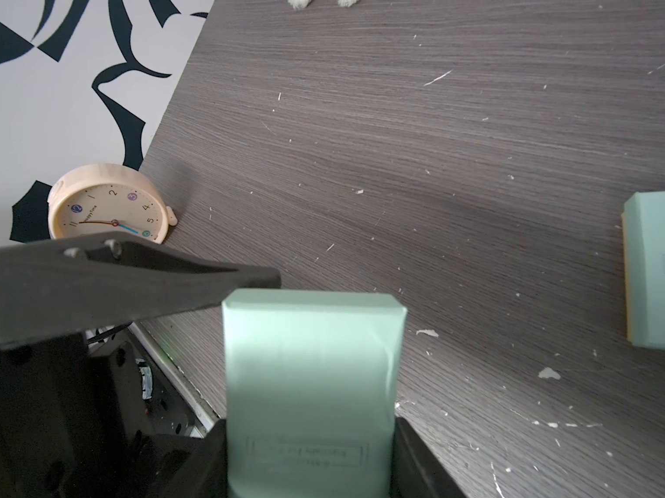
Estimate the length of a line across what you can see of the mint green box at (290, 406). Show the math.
True size ≈ 4.6 cm
Opposite edges: (227, 406), (393, 406)
Size in pixels = 393 - 227 = 166 px
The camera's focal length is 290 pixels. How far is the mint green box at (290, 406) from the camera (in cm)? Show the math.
Depth = focal length · true size / size in pixels = 290 · 4.6 / 166 = 8.0 cm
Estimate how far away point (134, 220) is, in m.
0.375
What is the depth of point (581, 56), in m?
0.216
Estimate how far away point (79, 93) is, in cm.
45.5
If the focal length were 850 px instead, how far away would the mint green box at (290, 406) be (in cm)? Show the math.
Depth = focal length · true size / size in pixels = 850 · 4.6 / 166 = 23.6 cm
